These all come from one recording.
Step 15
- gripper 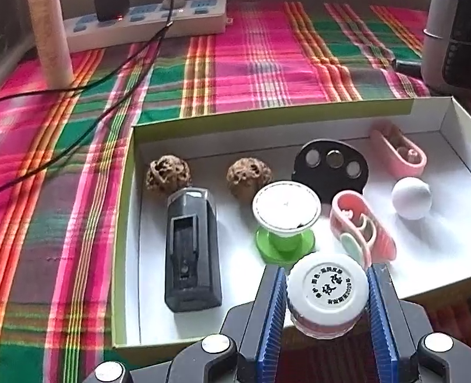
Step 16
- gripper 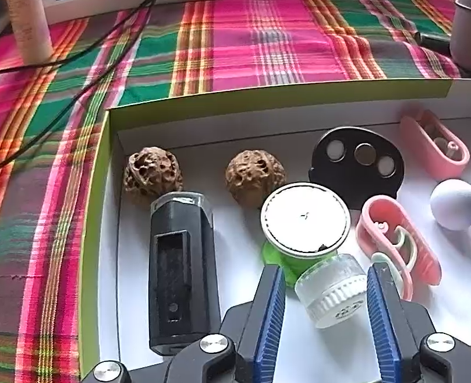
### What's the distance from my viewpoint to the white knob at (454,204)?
Approx. 14.6 cm.

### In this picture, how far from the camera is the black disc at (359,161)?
Approx. 15.8 cm.

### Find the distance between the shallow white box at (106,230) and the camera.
Approx. 15.6 cm.

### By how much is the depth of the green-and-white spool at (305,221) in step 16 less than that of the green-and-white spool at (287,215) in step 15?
4.2 cm.

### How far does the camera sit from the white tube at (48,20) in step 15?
Approx. 29.6 cm.

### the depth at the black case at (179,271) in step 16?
Approx. 13.4 cm.

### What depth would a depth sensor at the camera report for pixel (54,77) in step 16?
Approx. 27.0 cm.

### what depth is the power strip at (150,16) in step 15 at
Approx. 40.7 cm.

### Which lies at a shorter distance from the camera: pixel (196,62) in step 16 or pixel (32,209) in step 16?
Pixel (32,209) in step 16.

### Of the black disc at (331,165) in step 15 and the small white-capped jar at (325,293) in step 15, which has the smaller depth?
The small white-capped jar.

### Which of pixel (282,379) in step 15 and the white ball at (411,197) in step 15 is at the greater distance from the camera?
The white ball at (411,197) in step 15.

